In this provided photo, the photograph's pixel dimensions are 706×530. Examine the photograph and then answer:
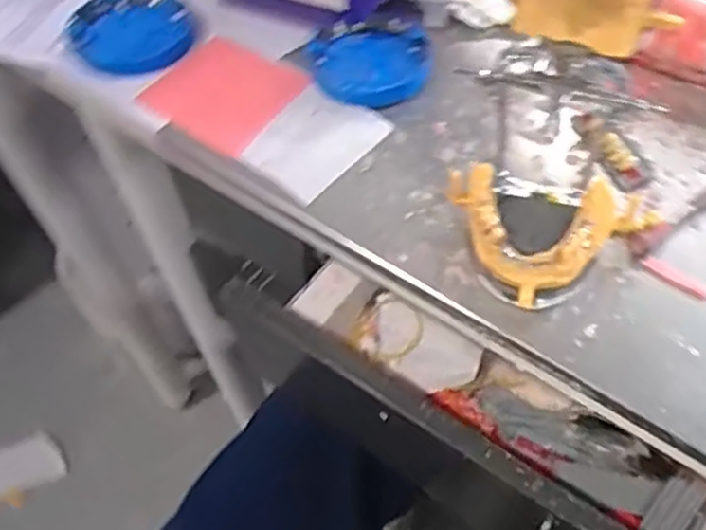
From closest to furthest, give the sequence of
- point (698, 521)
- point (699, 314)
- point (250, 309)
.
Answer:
point (699, 314)
point (698, 521)
point (250, 309)

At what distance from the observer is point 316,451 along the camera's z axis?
2.105ft

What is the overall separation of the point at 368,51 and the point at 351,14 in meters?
0.027

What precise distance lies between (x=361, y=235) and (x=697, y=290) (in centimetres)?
18.5

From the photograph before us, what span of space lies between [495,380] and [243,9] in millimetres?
329

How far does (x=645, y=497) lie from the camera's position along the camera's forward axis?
1.494ft

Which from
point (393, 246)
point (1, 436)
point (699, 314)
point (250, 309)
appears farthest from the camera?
point (1, 436)

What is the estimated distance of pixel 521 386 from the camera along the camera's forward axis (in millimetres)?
513

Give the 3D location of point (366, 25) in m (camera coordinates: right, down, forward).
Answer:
(0.010, -0.161, 0.471)

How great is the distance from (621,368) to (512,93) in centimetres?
15.4

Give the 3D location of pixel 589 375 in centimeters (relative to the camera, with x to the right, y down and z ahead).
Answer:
(11.8, 5.5, 34.6)

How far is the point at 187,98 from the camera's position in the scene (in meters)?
0.493

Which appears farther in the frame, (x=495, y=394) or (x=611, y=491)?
(x=495, y=394)

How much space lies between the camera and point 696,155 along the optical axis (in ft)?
1.348

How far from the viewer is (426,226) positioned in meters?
0.397

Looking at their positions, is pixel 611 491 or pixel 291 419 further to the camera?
pixel 291 419

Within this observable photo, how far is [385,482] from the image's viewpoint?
2.083 feet

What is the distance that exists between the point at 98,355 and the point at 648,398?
3.841 ft

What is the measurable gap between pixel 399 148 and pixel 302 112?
6.5 centimetres

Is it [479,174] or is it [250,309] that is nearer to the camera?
[479,174]

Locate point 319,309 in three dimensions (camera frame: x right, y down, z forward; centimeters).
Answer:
(-2.1, 3.1, 53.8)

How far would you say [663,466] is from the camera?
46.3cm

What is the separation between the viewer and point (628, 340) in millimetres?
348
